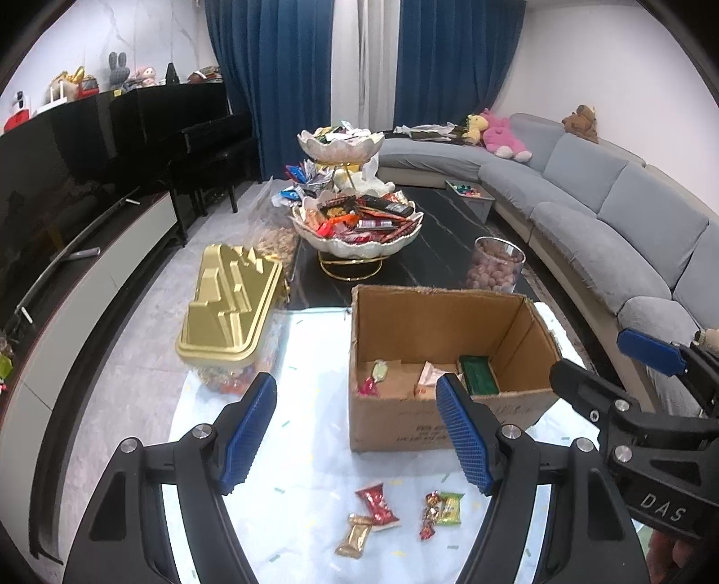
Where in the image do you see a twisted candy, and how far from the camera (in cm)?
[429,516], 23.8 cm

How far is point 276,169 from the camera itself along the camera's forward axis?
231.9 cm

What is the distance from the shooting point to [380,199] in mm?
614

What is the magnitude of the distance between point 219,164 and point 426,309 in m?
1.85

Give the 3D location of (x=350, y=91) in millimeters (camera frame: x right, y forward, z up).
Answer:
(-53, 1860, 1845)

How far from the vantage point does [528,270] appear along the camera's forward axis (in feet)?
4.30

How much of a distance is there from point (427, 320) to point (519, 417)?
169mm

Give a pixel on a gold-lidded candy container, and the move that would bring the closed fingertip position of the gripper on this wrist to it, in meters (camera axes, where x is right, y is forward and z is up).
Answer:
(229, 305), offset (-0.159, 0.191, 0.034)

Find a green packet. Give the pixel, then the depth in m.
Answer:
[449, 507], 0.246 m

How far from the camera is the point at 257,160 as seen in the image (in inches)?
88.06

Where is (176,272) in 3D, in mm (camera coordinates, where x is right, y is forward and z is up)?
(-999, 1293, 183)

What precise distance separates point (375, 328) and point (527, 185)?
147.0 centimetres

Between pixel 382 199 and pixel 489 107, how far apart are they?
2527mm

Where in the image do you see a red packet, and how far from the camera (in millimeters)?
(377, 505), 250 millimeters

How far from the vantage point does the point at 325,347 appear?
443mm

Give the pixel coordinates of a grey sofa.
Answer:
(606, 215)

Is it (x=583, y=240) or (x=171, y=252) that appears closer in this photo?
(x=583, y=240)

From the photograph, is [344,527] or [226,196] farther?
[226,196]

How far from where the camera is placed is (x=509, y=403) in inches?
8.64

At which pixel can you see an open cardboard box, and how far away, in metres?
(404, 319), 0.348 metres

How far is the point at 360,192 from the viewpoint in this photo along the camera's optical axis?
662 millimetres

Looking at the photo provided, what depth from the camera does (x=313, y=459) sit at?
30.6cm
